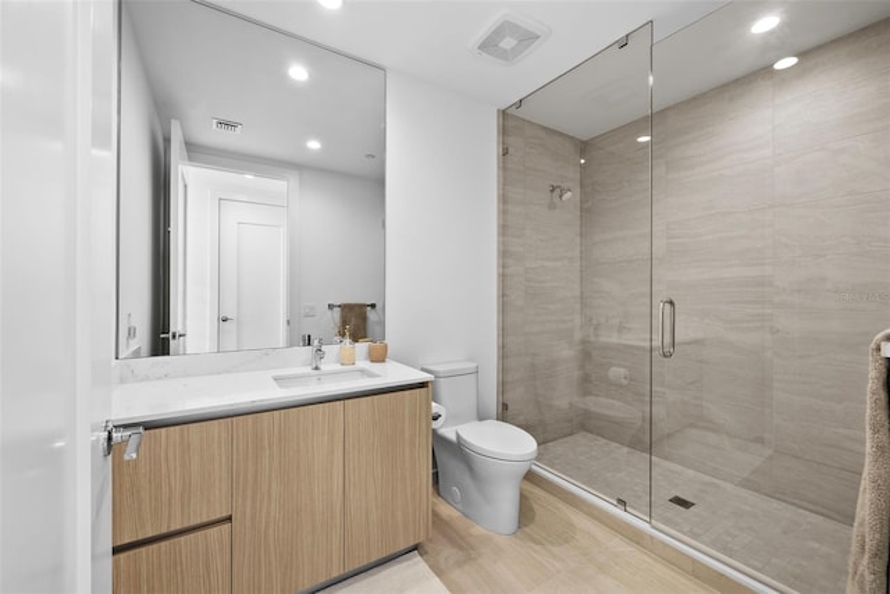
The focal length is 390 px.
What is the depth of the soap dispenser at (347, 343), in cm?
203.1
